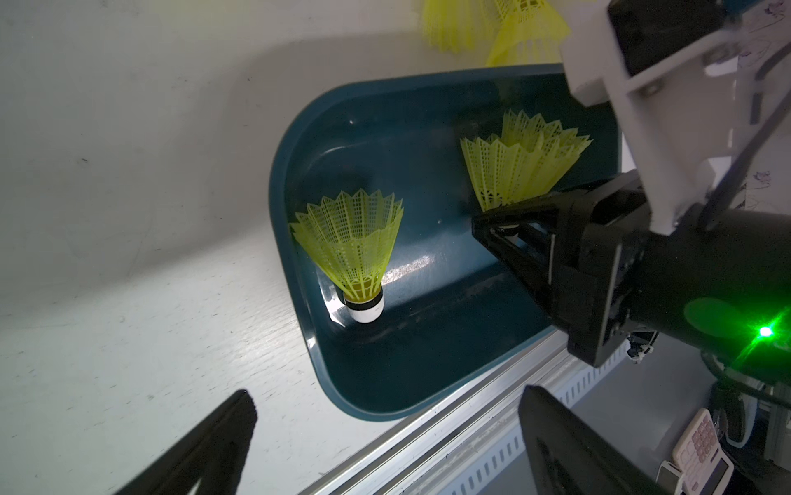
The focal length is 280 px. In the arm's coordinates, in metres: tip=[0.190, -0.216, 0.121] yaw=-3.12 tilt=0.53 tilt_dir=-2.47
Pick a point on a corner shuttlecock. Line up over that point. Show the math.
Corner shuttlecock: at (358, 253)
Where the gripper would land: (325, 299)
Gap right in the image ≈ 0.009 m
Gap up in the image ≈ 0.038 m
Image right, in the arm's axes = (cos(yaw), sin(yaw)) = (cos(-3.12), sin(-3.12)) = (-1.000, -0.022)
Image up, in the arm's axes = (-sin(yaw), cos(yaw)) = (0.022, -1.000)
Move = gap right · image right + gap up · image up = 0.009 · (-1.000, -0.022) + 0.038 · (0.022, -1.000) = (-0.008, -0.038) m
Target = tip + move = (0.190, -0.216) + (-0.008, -0.038) = (0.182, -0.254) m
Distance to move = √((-0.008)² + (-0.038)²) = 0.039 m
Lined up before moving (within 0.02 m)? 0.039 ≥ 0.02, so no
